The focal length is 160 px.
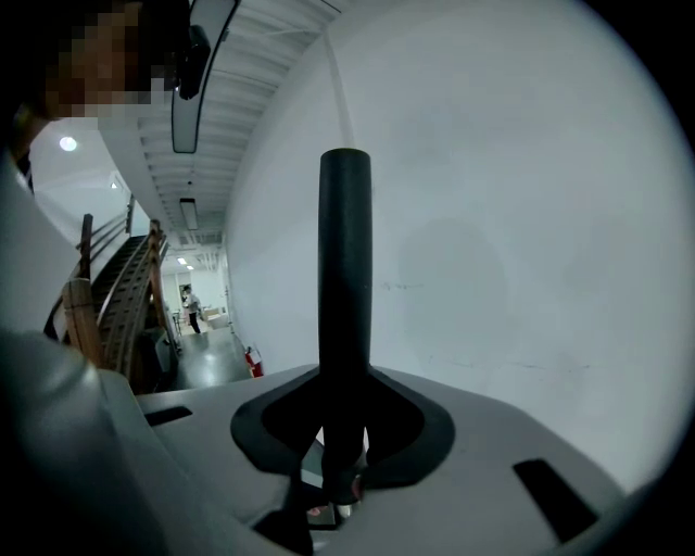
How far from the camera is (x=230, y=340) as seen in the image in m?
2.73

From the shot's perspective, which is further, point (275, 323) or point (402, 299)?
point (275, 323)

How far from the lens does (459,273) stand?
24.9 cm

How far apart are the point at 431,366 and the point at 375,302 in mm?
189

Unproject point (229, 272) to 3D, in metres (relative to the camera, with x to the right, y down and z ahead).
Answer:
(-1.924, -0.107, 2.322)

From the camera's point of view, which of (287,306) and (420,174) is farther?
(287,306)

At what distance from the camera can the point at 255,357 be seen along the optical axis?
1.49 m

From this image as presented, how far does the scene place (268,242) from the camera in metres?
0.85

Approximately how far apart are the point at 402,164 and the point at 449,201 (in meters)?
0.13

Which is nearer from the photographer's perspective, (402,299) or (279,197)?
(402,299)

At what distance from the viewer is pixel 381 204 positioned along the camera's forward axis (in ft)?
1.12

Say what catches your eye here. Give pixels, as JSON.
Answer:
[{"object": "nozzle", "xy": [344, 272]}]

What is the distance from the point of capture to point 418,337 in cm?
31.4

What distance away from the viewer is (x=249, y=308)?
1463 millimetres

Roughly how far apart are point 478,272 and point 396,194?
0.710 ft

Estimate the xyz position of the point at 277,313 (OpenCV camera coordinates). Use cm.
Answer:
(-39.8, 19.5, 87.0)

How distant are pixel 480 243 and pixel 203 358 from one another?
357.0 centimetres

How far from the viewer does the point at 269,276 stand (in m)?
0.89
